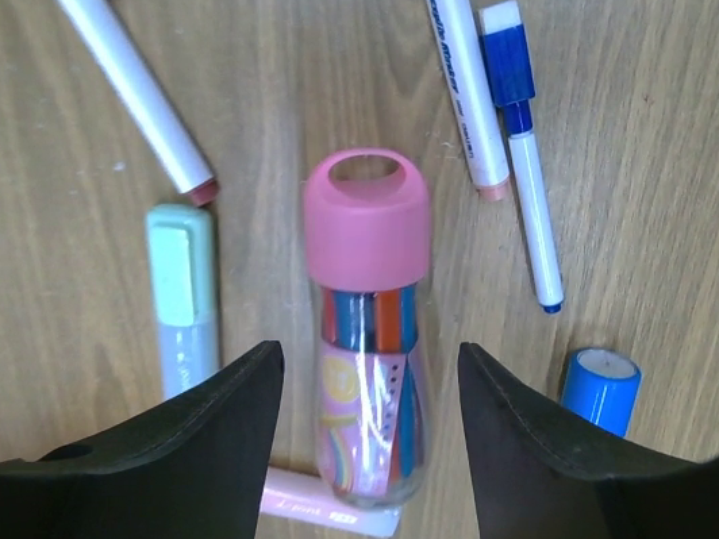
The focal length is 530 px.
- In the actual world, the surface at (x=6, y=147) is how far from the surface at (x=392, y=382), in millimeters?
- Roughly 167 millimetres.
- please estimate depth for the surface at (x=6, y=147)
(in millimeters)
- 204 millimetres from the camera.
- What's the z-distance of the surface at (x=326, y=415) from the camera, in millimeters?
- Maybe 197 millimetres.
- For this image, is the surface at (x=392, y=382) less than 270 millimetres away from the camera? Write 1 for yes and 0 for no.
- 1
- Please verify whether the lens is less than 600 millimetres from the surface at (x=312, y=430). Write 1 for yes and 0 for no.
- 1
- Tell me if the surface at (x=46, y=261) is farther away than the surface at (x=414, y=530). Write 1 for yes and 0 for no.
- 0
